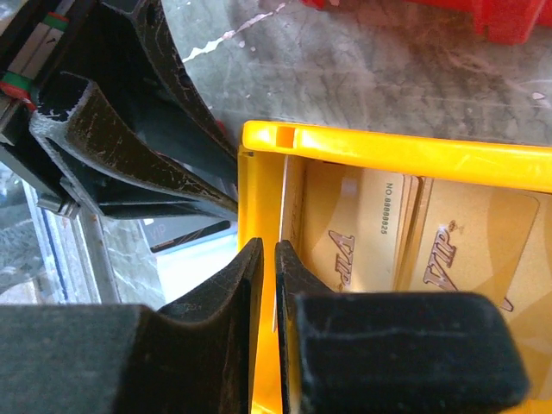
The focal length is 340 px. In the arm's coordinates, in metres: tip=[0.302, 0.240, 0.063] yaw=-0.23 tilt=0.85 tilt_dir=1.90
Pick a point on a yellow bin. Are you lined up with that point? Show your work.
Yellow bin: pixel (522, 167)
Spot straight below the gripper: (315, 224)
Gap right in the picture ≈ 0.083 m
Gap up in the picture ≈ 0.039 m
Picture right, in the arm's axes = (cos(yaw), sin(yaw)) = (cos(-0.23), sin(-0.23)) = (0.974, -0.228)
Picture up, in the arm's axes = (-sin(yaw), cos(yaw)) = (0.228, 0.974)
Move = gap right × picture right + gap up × picture up = 0.083 × (0.974, -0.228) + 0.039 × (0.228, 0.974) = (0.090, 0.019) m
Goal = tip + move = (0.302, 0.240) + (0.090, 0.019) = (0.392, 0.259) m
Distance to move = √(0.090² + 0.019²) = 0.092 m
Lined up (within 0.02 m)? 0.092 ≥ 0.02, so no
